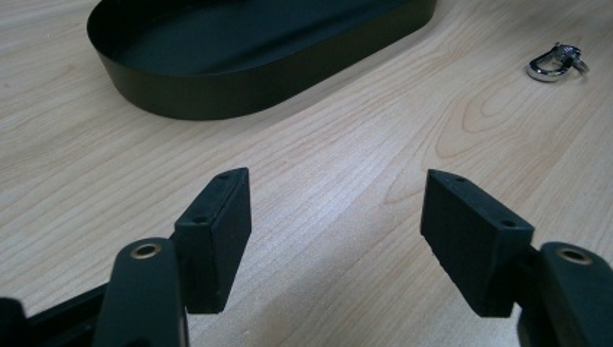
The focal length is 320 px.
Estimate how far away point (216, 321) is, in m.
0.12
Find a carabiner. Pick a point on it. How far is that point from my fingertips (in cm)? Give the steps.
Where the fingertips would meet: pixel (333, 194), depth ≈ 11.4 cm
Carabiner: pixel (554, 62), depth ≈ 23.2 cm
Ahead = object depth − fingertip depth = 23.2 − 11.4 = 11.8 cm
Right of the fingertips ≈ 17.5 cm
Down from the fingertips ≈ -9.0 cm
Total distance = √(ahead² + right² + down²) = √(11.8² + 17.5² + (-9.0)²) = 22.9 cm
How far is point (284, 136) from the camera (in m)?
0.18
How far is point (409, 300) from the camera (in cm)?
12.4
